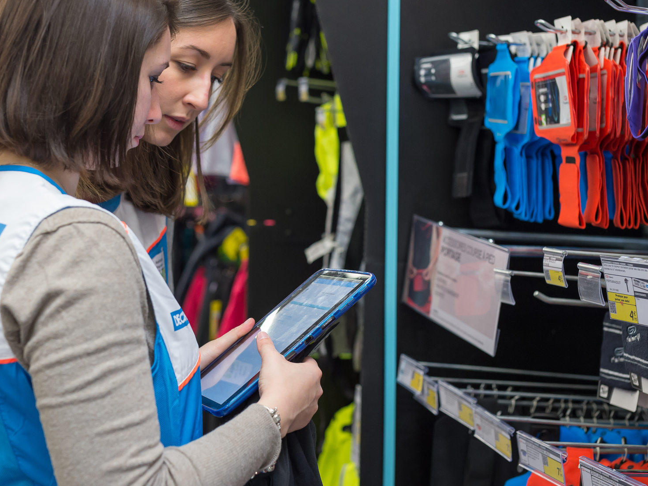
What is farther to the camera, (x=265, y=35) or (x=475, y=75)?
(x=265, y=35)

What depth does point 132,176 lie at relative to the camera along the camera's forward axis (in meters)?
1.51

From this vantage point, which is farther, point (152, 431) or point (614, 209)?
point (614, 209)

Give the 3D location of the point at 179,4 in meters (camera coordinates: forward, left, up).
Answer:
(1.50, 0.30, 0.50)

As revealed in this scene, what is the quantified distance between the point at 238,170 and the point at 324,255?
753mm

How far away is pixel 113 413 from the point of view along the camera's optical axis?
75 cm

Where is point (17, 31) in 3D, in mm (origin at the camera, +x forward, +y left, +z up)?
(836, 365, 252)

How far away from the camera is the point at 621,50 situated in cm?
171

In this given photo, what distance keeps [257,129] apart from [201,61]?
1538 mm

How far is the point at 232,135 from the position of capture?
3.74m

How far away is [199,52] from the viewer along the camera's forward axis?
153cm

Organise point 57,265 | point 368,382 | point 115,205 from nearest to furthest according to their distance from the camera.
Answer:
1. point 57,265
2. point 115,205
3. point 368,382

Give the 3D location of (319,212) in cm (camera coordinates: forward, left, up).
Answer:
(324, 2, 14)

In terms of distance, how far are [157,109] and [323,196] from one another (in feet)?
6.62

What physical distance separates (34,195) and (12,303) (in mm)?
134

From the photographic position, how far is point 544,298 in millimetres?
1628

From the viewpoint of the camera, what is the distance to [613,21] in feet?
5.84

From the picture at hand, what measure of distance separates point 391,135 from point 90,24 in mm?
1285

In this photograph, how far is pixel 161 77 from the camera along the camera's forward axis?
1.52m

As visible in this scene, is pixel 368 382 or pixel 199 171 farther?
pixel 368 382

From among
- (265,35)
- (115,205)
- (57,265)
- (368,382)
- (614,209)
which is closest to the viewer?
(57,265)

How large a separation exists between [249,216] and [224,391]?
78.9 inches

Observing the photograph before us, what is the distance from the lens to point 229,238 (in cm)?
395
